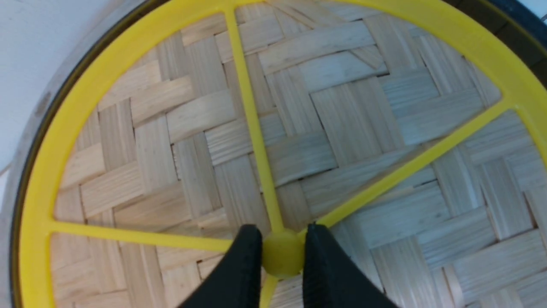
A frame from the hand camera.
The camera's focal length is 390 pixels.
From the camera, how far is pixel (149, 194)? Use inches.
Close to 5.0 in.
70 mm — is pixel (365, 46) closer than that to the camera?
nope
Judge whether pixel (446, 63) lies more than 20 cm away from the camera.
nope
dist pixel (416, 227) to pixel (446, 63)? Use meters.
0.059 m
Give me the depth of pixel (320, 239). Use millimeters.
That's 104 mm.
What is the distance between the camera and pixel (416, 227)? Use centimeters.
12.2 cm or so.
